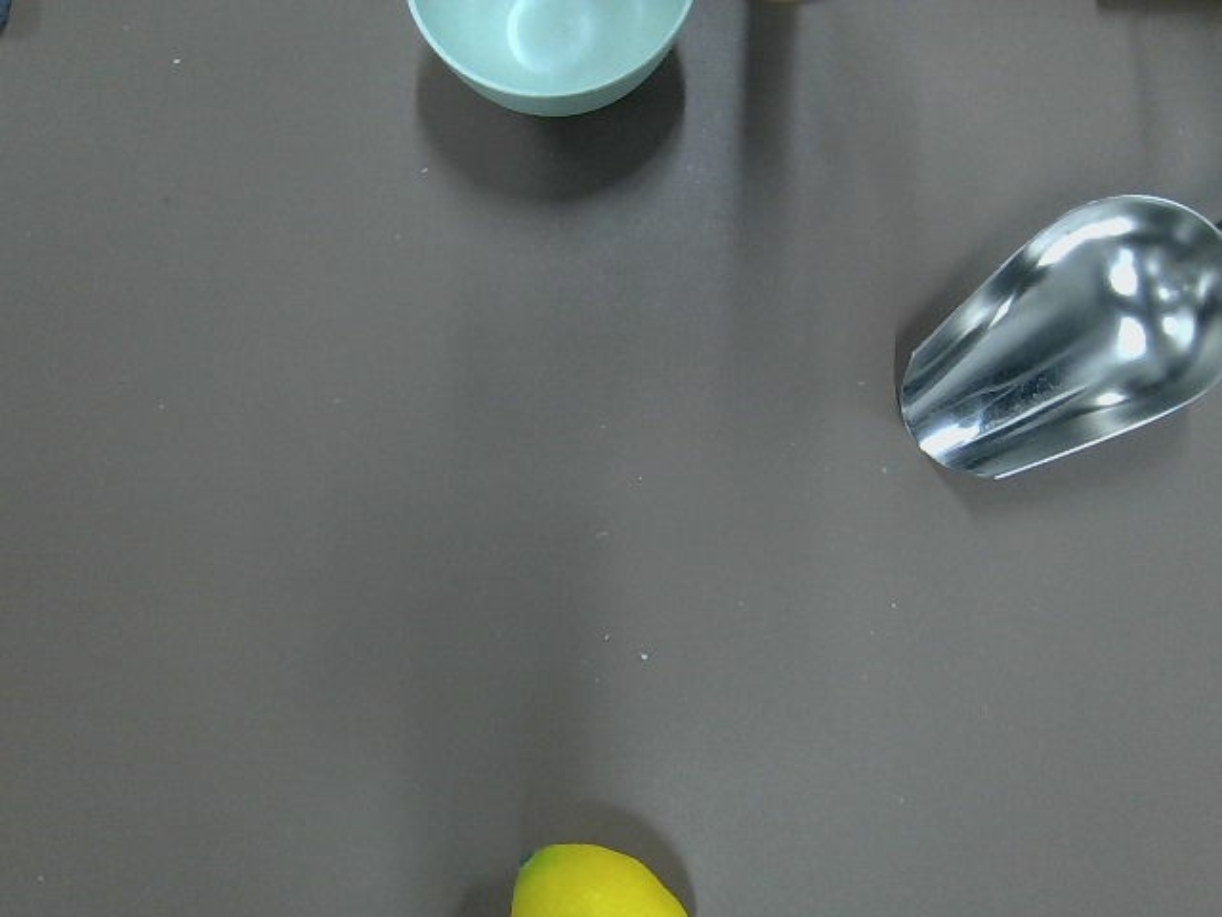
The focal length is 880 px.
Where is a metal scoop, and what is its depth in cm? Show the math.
Position in the image: (1060, 342)
Endpoints: (1027, 240), (1110, 438)
Apparent span = sqrt((1110 - 1027)^2 + (438 - 240)^2) = 215 px
True span: about 9.5 cm
Distance = focal length * true span / apparent span = 880 * 9.5 / 215 = 38.9 cm
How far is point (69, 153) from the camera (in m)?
0.450
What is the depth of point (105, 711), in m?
0.415
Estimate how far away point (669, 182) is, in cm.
43.9
